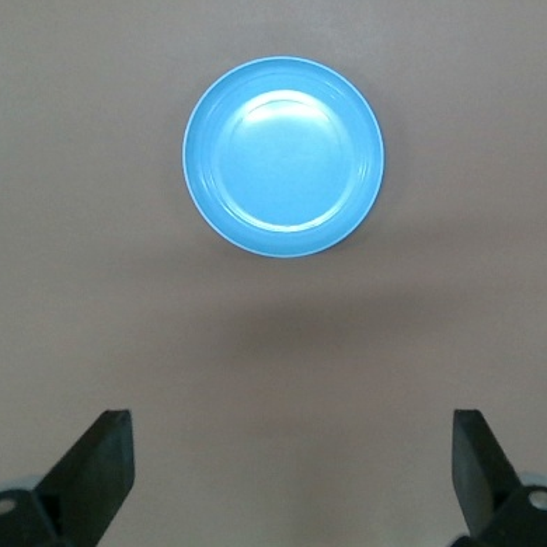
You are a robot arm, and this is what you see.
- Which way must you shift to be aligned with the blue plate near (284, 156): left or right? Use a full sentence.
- To center on the blue plate near (284, 156), the arm must translate left.
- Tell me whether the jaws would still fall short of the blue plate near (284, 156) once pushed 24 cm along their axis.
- Yes.
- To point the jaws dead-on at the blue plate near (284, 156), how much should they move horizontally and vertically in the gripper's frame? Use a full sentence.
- To line the gripper up with the blue plate near (284, 156) in its own frame, it should move 3.5 cm to the left and 8.9 cm up.
